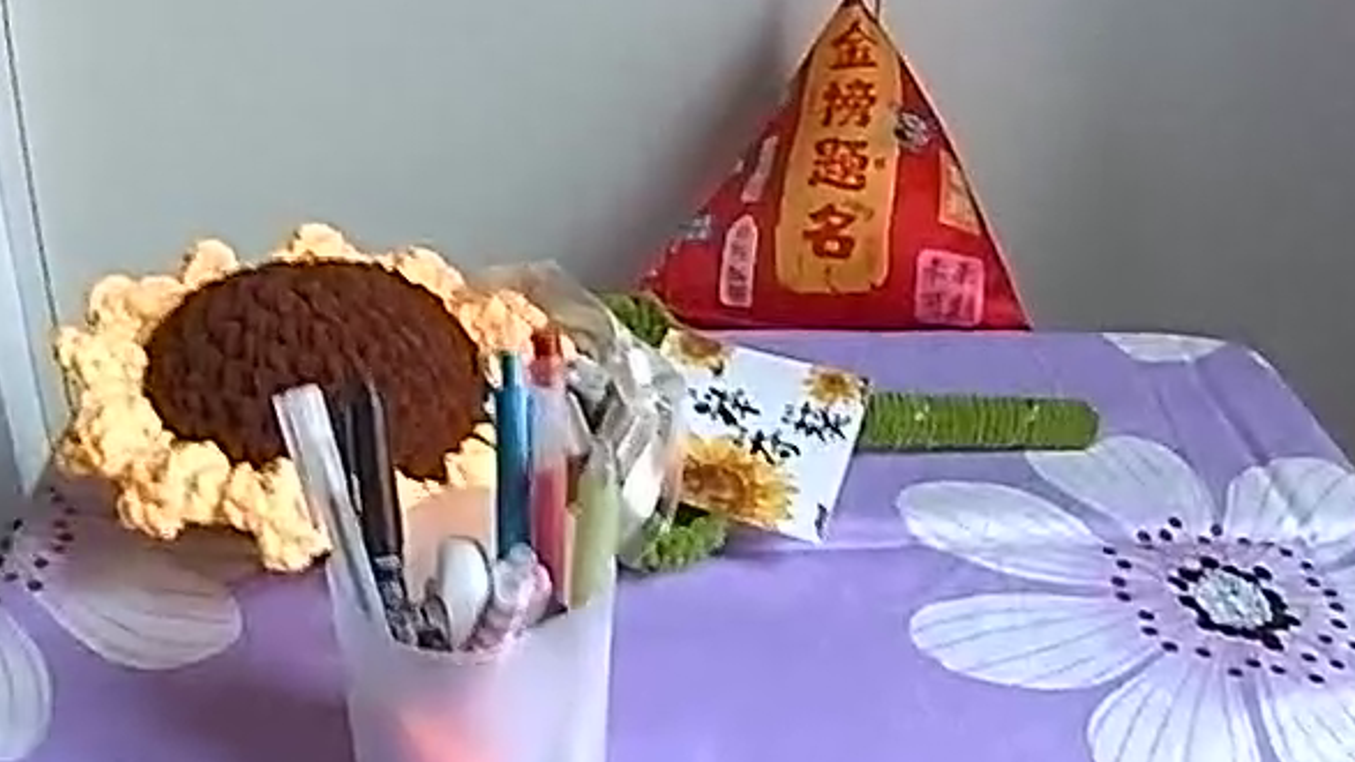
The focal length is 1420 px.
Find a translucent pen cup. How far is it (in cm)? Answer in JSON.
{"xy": [483, 753], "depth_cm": 36.5}
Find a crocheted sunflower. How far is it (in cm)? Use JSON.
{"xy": [176, 368], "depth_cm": 52.4}
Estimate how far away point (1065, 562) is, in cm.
52.5
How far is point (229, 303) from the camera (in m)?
0.54
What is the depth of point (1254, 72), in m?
0.82
